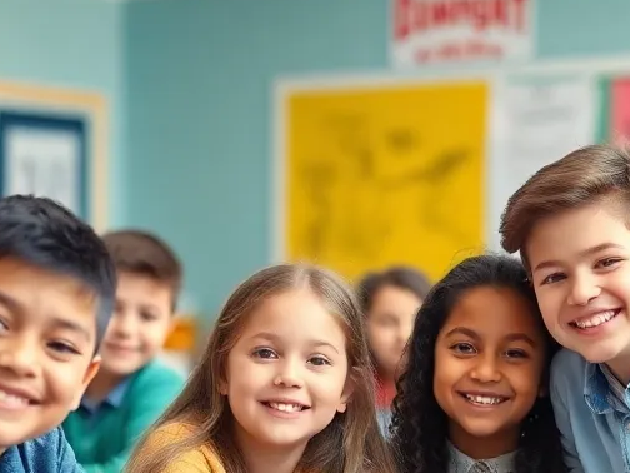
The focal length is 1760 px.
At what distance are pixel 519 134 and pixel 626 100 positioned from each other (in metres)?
0.42

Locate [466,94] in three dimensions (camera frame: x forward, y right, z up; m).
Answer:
(6.31, 0.54, 0.51)

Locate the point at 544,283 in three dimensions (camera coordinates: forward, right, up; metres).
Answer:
(2.00, 0.26, -0.05)

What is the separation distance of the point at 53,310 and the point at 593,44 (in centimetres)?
474

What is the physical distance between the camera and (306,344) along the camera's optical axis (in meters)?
2.08

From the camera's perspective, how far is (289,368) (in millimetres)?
2048

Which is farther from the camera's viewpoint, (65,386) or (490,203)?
(490,203)

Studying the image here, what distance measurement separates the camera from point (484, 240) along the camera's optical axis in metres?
6.17

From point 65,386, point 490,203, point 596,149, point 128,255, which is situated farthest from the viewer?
point 490,203

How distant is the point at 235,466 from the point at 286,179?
4.77 m

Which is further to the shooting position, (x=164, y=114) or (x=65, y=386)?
(x=164, y=114)

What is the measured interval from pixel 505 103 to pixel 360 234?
30.1 inches

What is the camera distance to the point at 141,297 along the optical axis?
3.34 m

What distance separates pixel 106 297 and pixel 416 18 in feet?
16.3

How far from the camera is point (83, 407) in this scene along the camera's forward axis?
344 centimetres

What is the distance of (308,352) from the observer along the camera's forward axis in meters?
2.07

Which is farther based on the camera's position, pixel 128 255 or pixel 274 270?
pixel 128 255

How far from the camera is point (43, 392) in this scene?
4.88 feet

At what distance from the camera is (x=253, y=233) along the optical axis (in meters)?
6.85

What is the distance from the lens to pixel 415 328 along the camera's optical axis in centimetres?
217

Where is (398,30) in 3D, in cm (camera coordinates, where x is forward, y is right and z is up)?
(648, 30, 75)

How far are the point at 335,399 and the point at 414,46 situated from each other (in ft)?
14.6

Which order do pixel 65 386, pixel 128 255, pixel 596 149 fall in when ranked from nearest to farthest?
pixel 65 386
pixel 596 149
pixel 128 255
